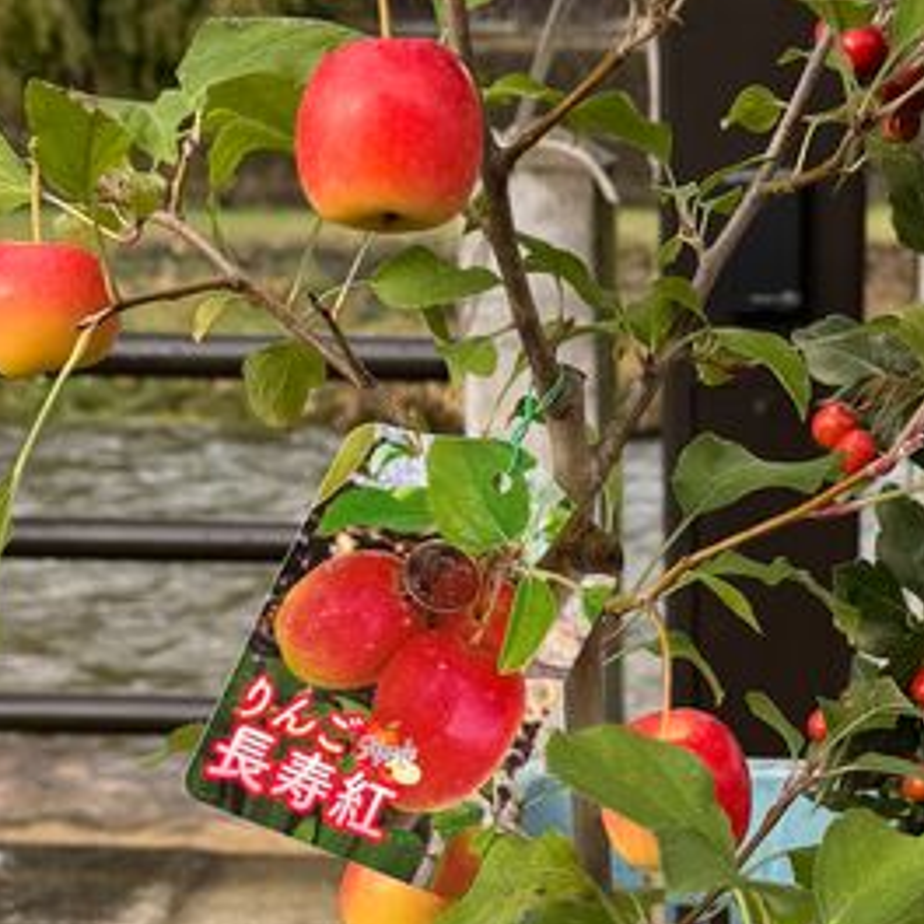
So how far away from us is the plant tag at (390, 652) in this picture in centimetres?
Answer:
78.4
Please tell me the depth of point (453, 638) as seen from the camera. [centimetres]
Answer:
78.6
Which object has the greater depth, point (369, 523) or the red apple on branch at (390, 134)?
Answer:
point (369, 523)
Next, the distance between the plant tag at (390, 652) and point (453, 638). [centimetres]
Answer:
1.9
